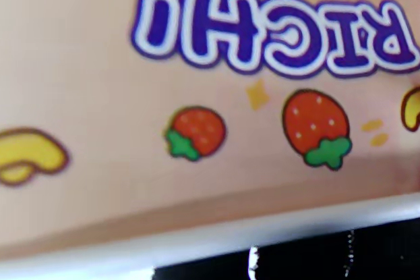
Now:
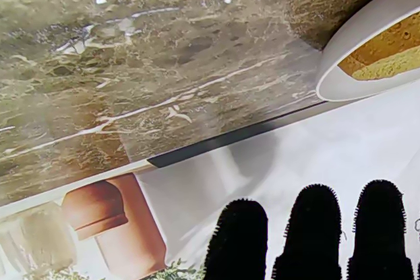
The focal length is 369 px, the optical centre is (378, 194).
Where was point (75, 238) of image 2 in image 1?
out of view
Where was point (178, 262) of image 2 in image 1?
out of view
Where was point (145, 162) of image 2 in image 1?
out of view
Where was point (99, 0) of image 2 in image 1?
out of view
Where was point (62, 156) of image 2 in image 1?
out of view
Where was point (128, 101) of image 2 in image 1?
out of view
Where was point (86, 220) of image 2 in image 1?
out of view
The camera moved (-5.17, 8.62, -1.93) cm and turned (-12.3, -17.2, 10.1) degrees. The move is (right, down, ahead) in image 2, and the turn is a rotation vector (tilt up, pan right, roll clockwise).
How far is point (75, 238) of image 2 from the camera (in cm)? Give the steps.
Match in image 1: out of view, so can't triangulate
Depth by eye ≈ 55.0 cm
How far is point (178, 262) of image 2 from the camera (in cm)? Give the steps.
Match in image 1: out of view, so can't triangulate
Depth by eye ≈ 59.3 cm
